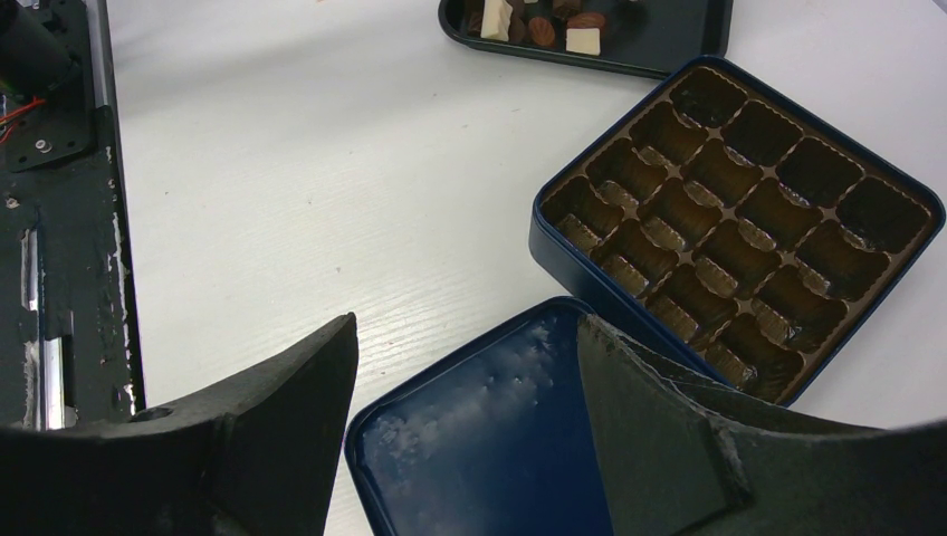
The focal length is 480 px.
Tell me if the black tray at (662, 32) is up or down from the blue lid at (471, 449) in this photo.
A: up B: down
A
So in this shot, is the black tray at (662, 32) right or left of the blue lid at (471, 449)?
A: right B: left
A
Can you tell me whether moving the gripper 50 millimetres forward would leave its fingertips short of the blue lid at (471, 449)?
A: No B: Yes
A
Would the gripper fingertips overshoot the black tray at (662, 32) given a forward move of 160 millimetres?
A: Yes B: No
B
